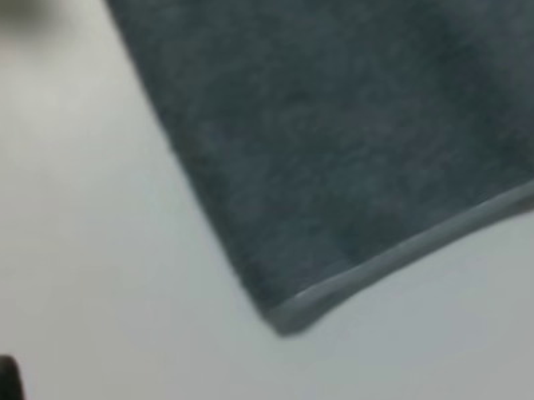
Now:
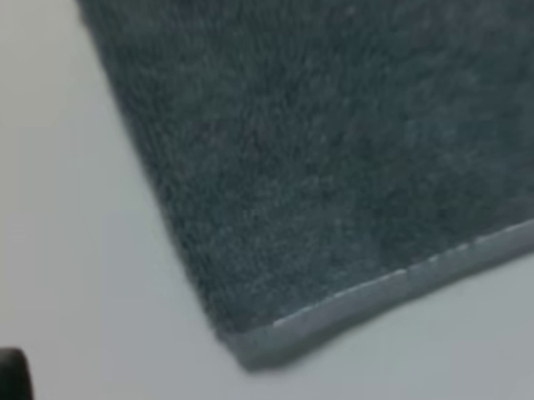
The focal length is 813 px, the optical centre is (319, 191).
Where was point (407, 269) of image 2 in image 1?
[364, 263]
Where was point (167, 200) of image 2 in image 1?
[230, 238]
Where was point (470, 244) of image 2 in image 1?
[395, 247]
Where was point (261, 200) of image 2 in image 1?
[281, 232]
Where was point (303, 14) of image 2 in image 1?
[289, 136]
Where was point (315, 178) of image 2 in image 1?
[308, 219]
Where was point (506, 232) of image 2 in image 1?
[413, 239]
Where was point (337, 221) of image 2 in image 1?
[323, 241]
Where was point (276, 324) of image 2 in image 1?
[299, 295]
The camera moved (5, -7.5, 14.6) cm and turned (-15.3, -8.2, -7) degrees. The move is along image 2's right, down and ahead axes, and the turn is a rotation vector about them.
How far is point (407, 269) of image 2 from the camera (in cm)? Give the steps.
Match in image 1: (364, 263)
Lens distortion: small
With the camera's turn undone = (364, 263) rotated by (15.3, 8.2, 7) degrees = (488, 56)
Parallax in y = 56 - 269 = -213 px
Pixels from centre = 56 - 191 = -135 px
Depth = (focal length × move down - pixels from centre × move ahead) / parallax = (813 × (-7.5) - (-135) × 14.6) / (-213) = (-6097.5 - (-1971)) / (-213) = -4126.5 / (-213) = 19.4 cm
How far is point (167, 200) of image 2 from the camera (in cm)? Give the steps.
Match in image 1: (230, 238)
Lens distortion: small
With the camera's turn undone = (230, 238) rotated by (15.3, 8.2, 7) degrees = (355, 15)
Parallax in x = 355 - 167 = 188 px
Pixels from centre = 355 - 319 = 36 px
Depth = (focal length × move right - pixels from centre × move ahead) / parallax = (813 × 5 - 36 × 14.6) / 188 = (4065 - 525.6) / 188 = 3539.4 / 188 = 18.8 cm
